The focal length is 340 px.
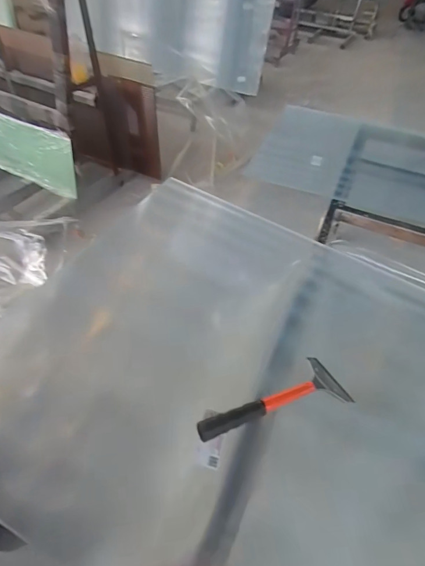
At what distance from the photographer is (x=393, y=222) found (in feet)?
3.729

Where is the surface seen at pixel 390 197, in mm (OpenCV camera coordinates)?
(701, -335, 1351)

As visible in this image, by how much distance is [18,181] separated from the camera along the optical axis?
2.037 m

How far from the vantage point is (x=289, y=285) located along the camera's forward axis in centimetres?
94.9

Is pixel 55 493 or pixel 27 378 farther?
pixel 27 378

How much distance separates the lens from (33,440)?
3.934 ft

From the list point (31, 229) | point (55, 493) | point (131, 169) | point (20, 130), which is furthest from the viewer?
point (131, 169)

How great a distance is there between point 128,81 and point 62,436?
67.18 inches

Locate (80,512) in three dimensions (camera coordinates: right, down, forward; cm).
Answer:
(-43.0, 74.8, 112.3)

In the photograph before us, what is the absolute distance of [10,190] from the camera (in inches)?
80.36

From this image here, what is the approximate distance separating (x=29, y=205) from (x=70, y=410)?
130.2cm

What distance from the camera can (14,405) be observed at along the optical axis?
121.9 centimetres

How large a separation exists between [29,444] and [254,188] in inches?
77.15

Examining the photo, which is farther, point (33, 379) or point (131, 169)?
point (131, 169)

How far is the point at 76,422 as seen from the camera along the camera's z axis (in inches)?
49.56

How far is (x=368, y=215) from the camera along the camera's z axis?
3.773 ft

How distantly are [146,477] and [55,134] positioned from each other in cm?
168.2

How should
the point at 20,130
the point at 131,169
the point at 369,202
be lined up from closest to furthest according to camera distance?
the point at 369,202
the point at 20,130
the point at 131,169

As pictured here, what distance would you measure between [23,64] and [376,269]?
7.575ft

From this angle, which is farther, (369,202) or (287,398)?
(369,202)

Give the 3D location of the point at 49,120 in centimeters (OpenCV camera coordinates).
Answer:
(-85.6, -85.1, 180.6)

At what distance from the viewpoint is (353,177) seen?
4.586ft

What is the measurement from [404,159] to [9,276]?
1903 mm
